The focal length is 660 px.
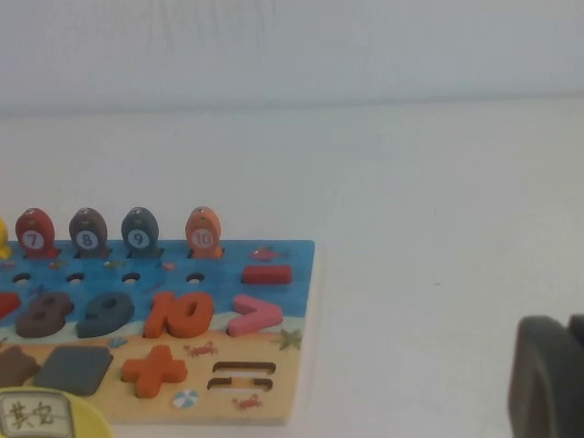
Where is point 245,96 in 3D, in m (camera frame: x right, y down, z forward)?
(-0.053, -0.143, 0.778)

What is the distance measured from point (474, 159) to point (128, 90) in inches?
16.08

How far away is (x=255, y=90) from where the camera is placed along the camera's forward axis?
773 millimetres

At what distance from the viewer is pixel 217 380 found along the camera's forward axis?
362 millimetres

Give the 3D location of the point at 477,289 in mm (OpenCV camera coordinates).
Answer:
(121, 46, 430)

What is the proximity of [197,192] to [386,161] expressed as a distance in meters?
0.181

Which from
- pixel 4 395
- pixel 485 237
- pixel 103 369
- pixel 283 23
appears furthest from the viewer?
pixel 283 23

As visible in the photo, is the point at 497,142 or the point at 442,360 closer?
the point at 442,360

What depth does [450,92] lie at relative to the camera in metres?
0.758

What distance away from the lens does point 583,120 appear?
68.1 centimetres

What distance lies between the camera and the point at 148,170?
2.166ft

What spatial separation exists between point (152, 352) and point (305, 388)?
90 mm

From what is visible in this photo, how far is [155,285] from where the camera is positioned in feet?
1.489

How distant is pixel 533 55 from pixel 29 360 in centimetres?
60.2

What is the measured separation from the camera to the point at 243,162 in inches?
26.03

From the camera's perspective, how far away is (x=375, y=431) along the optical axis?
0.327 m

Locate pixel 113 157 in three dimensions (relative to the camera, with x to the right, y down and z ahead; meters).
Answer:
(-0.185, -0.064, 0.698)

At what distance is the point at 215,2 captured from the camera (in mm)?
725

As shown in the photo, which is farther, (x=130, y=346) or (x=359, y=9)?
(x=359, y=9)

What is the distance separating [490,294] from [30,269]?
0.326 meters

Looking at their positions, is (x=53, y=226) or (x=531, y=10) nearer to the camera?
(x=53, y=226)

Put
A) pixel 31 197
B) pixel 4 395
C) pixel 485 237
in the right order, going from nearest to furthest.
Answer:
pixel 4 395, pixel 485 237, pixel 31 197

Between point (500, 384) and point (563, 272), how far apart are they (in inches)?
5.01
